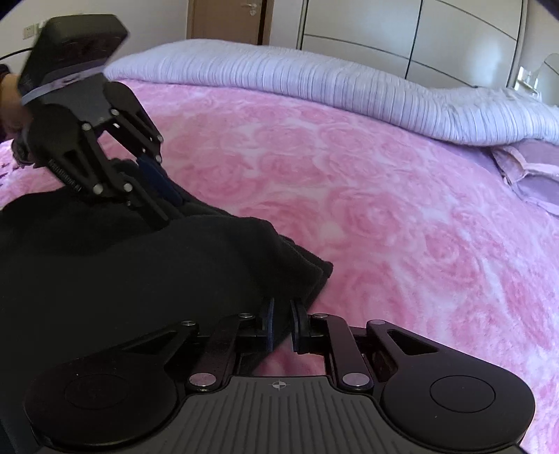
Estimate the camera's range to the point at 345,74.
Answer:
54.5 cm
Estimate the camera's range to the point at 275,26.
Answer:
153.6 cm
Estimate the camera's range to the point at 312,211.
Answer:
27.2 cm
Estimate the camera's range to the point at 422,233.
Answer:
26.5 cm
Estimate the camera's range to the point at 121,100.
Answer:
19.4 cm
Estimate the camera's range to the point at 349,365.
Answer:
6.3 cm
